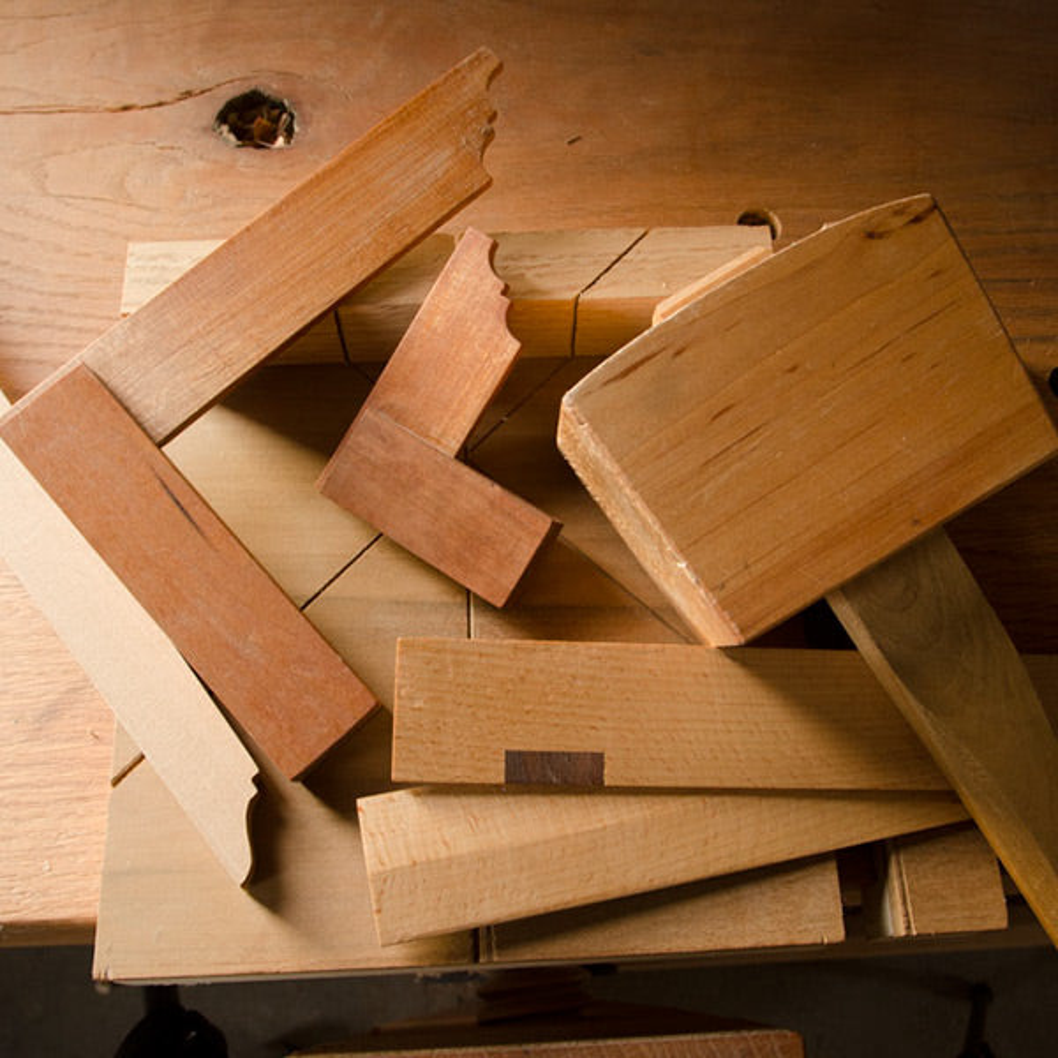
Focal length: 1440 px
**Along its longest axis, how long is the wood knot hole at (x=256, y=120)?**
It's about 3.8 centimetres long.

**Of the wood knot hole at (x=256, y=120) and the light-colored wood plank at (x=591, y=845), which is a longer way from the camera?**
That's the wood knot hole.

